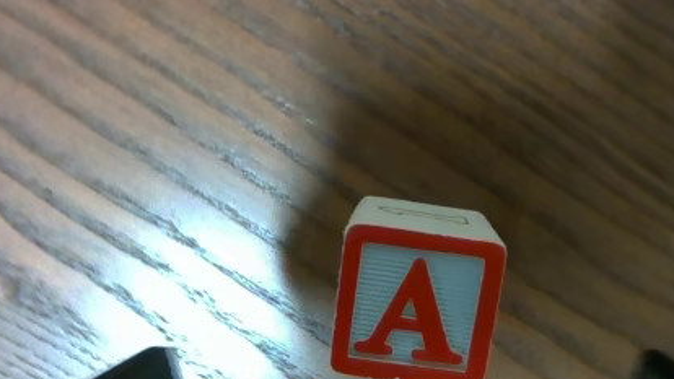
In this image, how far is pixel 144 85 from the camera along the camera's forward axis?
0.13m

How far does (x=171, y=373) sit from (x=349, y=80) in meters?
0.07

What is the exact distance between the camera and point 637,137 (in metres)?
0.12

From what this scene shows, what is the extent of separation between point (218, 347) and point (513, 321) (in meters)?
0.07

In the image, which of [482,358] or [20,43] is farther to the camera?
[20,43]

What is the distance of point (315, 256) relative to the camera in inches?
5.06

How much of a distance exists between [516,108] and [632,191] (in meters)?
0.03

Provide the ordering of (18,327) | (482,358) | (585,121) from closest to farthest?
1. (482,358)
2. (585,121)
3. (18,327)

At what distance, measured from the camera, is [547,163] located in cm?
11.8

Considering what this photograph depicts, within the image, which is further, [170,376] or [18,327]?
[18,327]

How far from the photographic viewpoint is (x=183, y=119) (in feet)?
0.42

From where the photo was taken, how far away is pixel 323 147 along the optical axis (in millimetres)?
124

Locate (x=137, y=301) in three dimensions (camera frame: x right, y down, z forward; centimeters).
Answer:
(-4.8, 2.8, 13.6)

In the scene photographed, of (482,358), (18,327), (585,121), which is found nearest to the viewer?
(482,358)

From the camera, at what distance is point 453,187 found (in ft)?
0.40

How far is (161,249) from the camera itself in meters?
0.13

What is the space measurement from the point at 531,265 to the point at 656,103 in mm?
47

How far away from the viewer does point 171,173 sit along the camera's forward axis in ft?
0.43

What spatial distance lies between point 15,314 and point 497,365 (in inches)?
4.73

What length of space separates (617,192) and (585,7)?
1.70 inches

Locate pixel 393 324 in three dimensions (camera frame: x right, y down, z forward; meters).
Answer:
(0.010, 0.025, 0.096)

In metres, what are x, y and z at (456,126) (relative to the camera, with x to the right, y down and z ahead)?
(0.028, -0.015, 0.120)

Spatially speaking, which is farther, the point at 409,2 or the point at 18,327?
the point at 18,327
